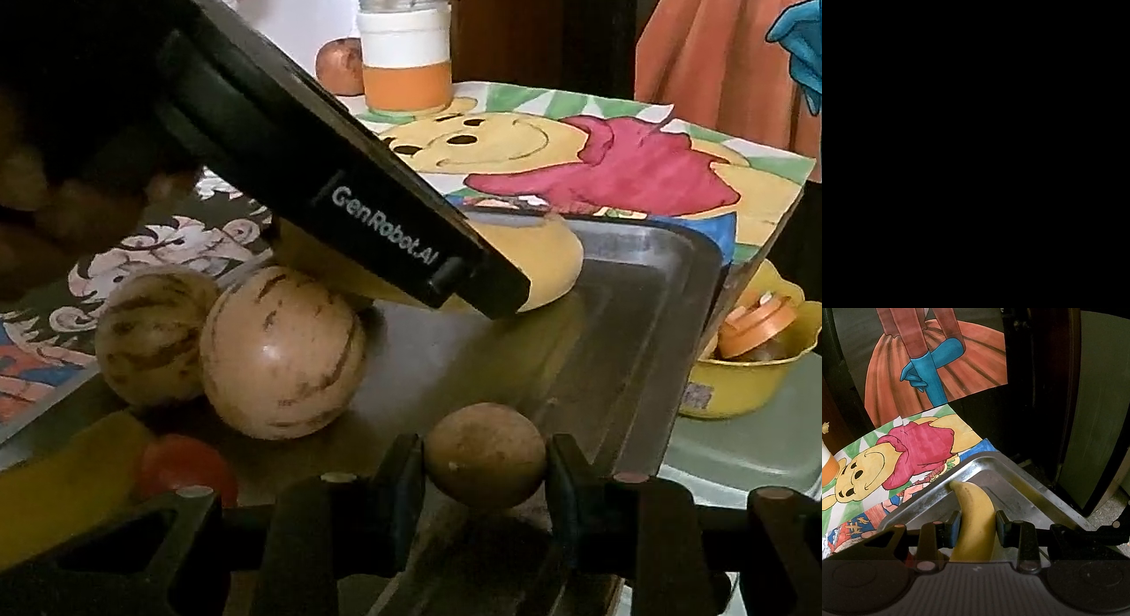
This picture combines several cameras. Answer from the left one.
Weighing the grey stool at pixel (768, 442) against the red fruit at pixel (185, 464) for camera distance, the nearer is the red fruit.
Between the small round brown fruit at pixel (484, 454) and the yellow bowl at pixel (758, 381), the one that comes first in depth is the small round brown fruit.
